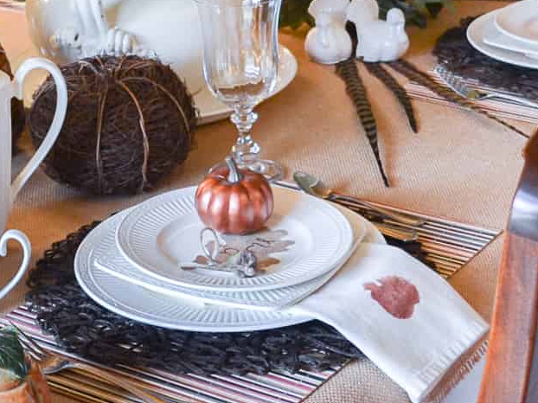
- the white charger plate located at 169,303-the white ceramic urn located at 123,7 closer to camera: white charger plate
